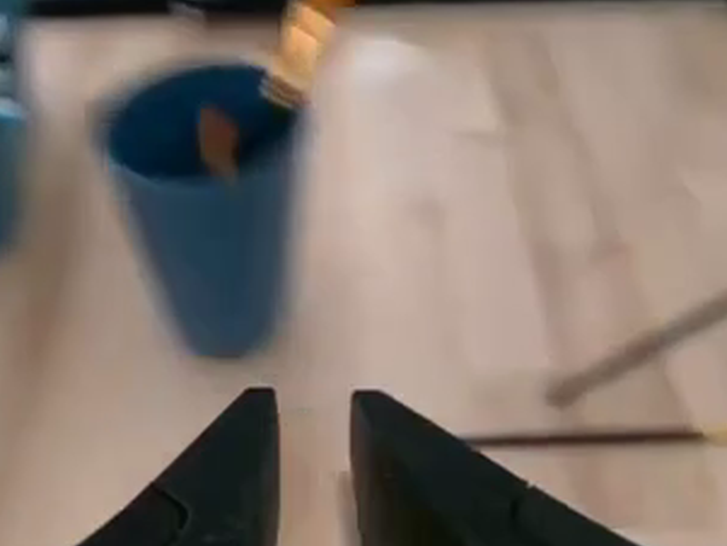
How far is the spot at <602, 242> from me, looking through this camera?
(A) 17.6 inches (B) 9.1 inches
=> (A) 17.6 inches
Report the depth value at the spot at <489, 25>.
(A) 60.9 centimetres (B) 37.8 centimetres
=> (A) 60.9 centimetres
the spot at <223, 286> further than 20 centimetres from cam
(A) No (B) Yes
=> (B) Yes
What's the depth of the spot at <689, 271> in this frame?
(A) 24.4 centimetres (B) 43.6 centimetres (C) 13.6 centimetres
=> (B) 43.6 centimetres
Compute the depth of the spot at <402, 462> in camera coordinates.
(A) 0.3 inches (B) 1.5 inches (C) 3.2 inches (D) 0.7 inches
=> (C) 3.2 inches
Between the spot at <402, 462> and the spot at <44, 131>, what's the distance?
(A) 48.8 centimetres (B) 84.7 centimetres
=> (A) 48.8 centimetres
